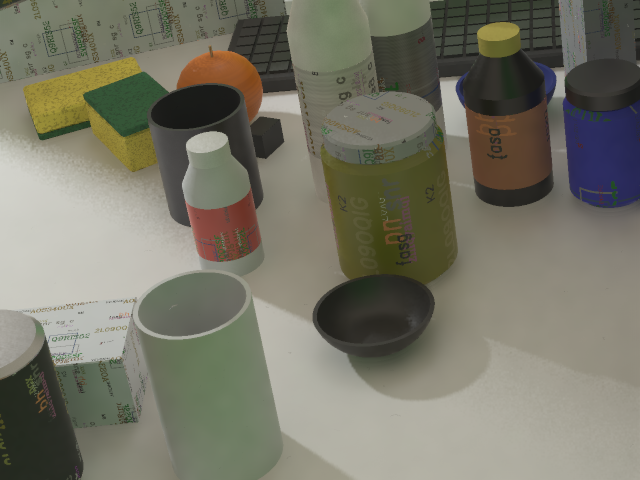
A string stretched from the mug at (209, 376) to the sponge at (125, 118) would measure 0.441 meters.
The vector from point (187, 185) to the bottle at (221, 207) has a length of 0.029 meters.
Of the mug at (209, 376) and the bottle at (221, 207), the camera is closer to the mug.
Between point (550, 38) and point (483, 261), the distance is 0.313 meters.
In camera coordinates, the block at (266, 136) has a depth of 1.312 meters.
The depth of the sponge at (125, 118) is 1.329 meters.
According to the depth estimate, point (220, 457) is 0.968 meters from the camera.
